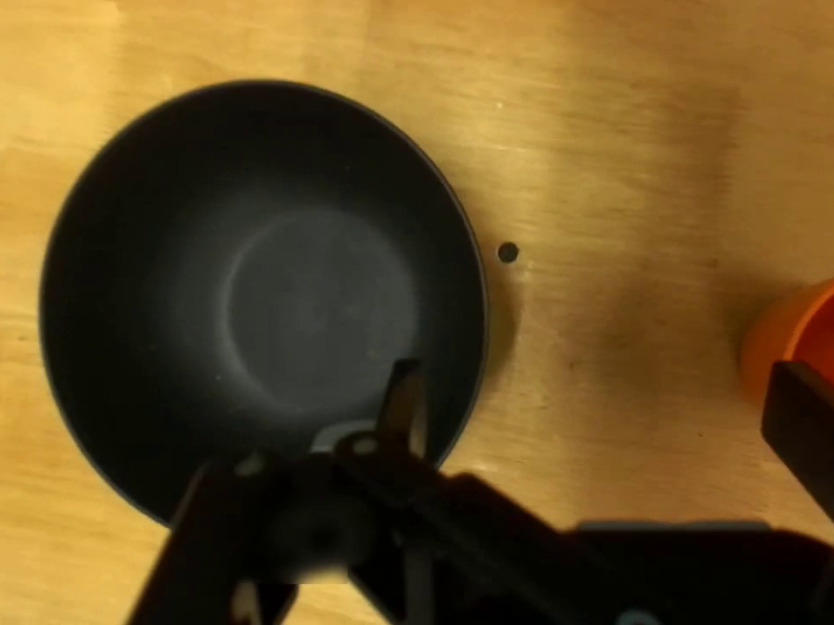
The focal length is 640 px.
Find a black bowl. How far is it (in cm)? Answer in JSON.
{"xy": [263, 263], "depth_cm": 29.6}
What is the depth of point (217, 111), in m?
0.24
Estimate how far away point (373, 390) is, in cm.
29.3
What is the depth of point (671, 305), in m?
0.28
